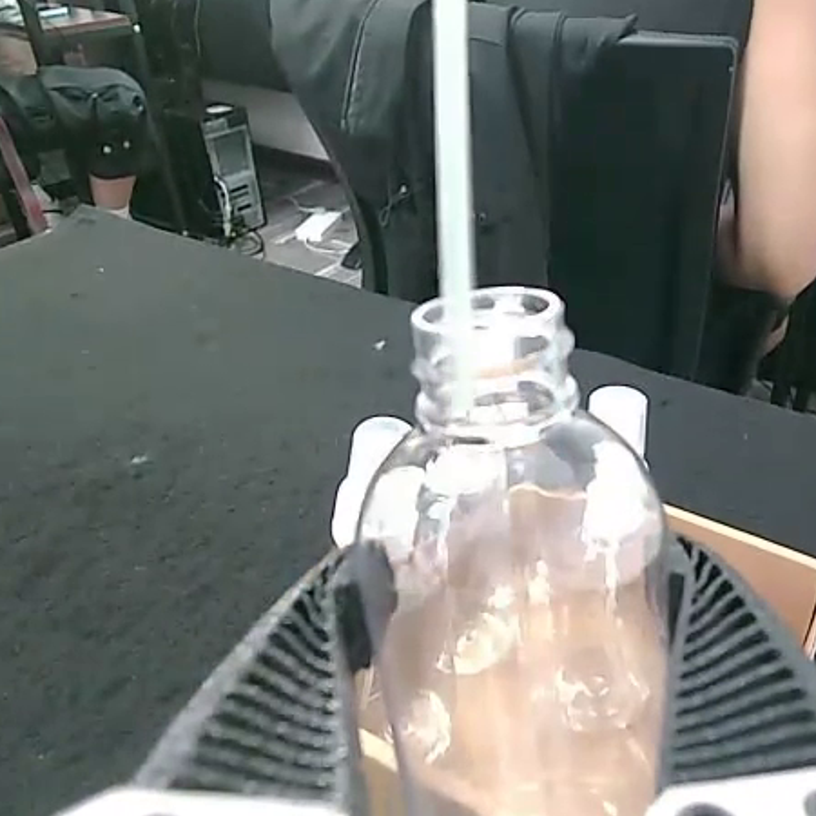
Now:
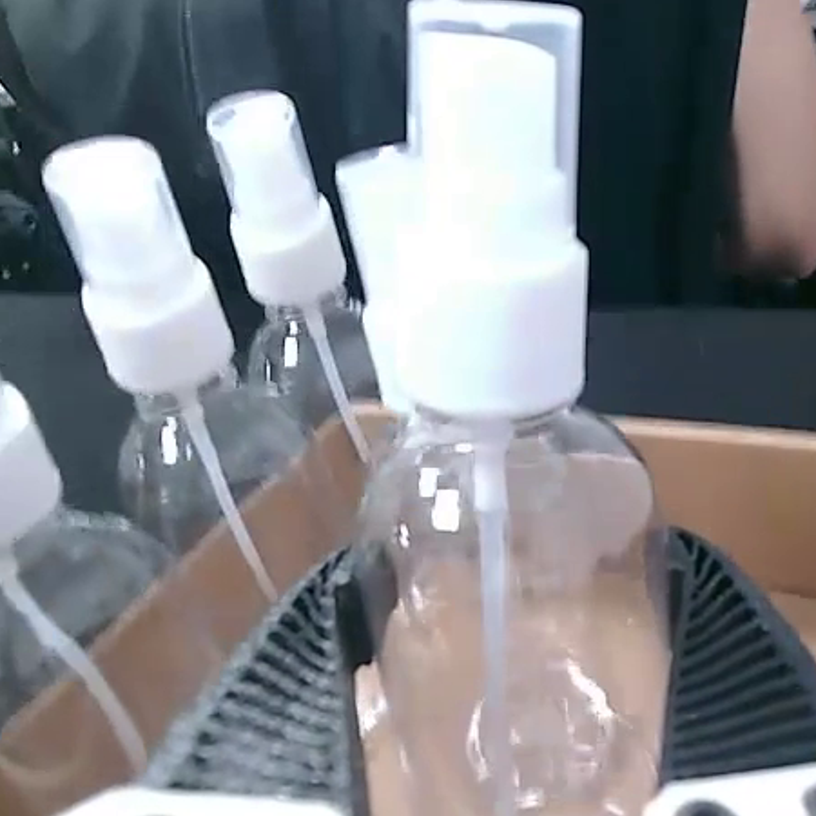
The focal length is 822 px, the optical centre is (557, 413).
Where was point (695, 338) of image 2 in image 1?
[749, 412]
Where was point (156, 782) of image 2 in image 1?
on the gripper
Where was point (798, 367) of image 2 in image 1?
out of view
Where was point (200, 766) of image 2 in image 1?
on the gripper
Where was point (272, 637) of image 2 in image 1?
on the gripper
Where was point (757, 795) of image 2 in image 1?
on the gripper
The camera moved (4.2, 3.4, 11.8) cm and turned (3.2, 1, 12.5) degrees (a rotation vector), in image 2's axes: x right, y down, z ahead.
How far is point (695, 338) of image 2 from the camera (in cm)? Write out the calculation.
Match in image 1: (749, 412)
Lens distortion: small
With the camera's turn undone = (749, 412) rotated by (-3.2, -1, -12.5) degrees = (734, 418)
Parallax in y = 418 − 338 = 80 px
Pixels from centre = 418 − 413 = 5 px
Depth = (focal length × move down − pixels from centre × move ahead) / parallax = (822 × 3.4 − 5 × 11.8) / 80 = (2794.8 − 59) / 80 = 2735.8 / 80 = 34.2 cm
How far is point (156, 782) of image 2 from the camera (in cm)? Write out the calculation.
Match in image 1: it moves with the camera, so can't triangulate
Depth ≈ 8.0 cm
